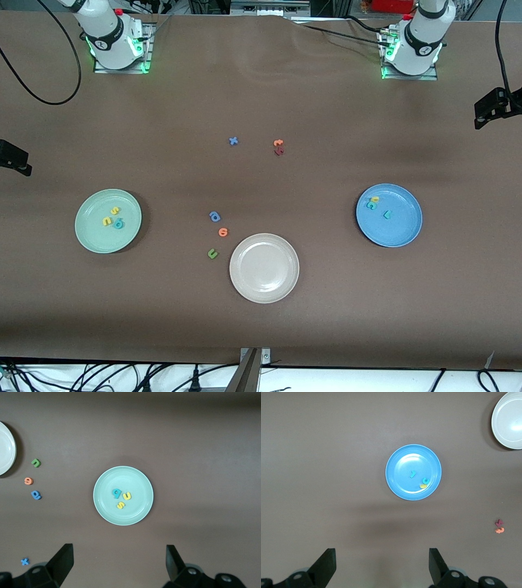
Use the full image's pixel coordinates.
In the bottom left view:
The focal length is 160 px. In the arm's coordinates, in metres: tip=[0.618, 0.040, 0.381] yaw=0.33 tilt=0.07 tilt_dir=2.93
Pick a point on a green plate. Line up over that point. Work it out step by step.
Green plate: pixel (106, 508)
Going straight down, the gripper lands at: (134, 499)
Gap right in the picture ≈ -0.094 m
Gap up in the picture ≈ -0.031 m
Picture right, in the arm's axes = (cos(yaw), sin(yaw)) = (cos(0.33), sin(0.33)) = (0.946, 0.324)
Picture up, in the arm's axes = (-sin(yaw), cos(yaw)) = (-0.324, 0.946)
Move = gap right × picture right + gap up × picture up = -0.094 × (0.946, 0.324) + (-0.031) × (-0.324, 0.946) = (-0.079, -0.060) m
New position = tip + move = (0.618, 0.040) + (-0.079, -0.060) = (0.539, -0.020) m
Distance to move = √((-0.079)² + (-0.060)²) = 0.099 m
Lined up to begin with (within 0.02 m)? 0.099 ≥ 0.02, so no
